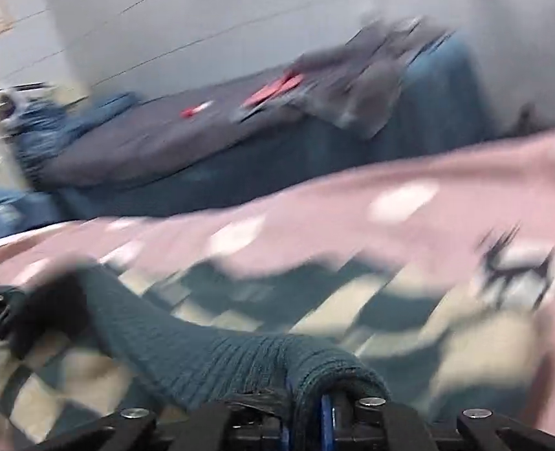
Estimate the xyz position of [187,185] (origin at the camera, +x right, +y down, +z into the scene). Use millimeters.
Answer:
(-240, -109, 1276)

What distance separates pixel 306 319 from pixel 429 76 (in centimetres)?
79.4

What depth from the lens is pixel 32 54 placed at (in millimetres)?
2408

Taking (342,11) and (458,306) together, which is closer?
(458,306)

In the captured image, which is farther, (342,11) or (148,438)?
(342,11)

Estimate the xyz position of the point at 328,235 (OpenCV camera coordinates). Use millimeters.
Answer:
(51, 10, 481)

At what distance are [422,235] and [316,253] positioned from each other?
10.5cm

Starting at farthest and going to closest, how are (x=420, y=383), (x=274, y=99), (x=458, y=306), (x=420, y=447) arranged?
(x=274, y=99)
(x=458, y=306)
(x=420, y=383)
(x=420, y=447)

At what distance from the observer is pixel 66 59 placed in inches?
100.70

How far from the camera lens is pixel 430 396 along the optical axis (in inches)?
8.48

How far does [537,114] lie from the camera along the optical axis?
4.236 ft

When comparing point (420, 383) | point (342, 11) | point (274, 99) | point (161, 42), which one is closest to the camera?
point (420, 383)

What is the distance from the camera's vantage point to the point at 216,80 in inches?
78.58

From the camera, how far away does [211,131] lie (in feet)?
3.79

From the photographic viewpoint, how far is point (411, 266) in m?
0.37

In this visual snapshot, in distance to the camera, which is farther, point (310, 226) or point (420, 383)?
point (310, 226)

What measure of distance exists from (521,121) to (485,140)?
0.821 feet

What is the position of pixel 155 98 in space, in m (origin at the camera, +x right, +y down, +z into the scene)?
(-0.603, -0.633, 2.275)

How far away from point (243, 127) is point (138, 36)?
1.41 m

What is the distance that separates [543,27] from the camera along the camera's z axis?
113.6 cm

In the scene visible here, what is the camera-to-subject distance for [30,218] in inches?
39.79

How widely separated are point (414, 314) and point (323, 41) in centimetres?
150.2

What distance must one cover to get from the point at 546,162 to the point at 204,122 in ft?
3.14
